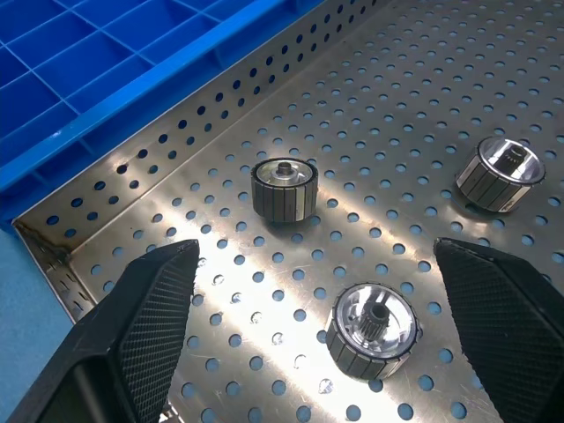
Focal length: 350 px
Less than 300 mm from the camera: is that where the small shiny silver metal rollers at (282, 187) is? yep
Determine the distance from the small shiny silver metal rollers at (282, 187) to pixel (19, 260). about 170 mm
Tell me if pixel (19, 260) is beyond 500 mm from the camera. nope
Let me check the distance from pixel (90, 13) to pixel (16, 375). about 282 mm
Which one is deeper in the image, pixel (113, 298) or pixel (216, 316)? pixel (216, 316)
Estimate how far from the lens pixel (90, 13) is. about 297 mm
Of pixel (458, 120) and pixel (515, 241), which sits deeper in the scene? pixel (458, 120)
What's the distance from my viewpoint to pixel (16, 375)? about 173 mm
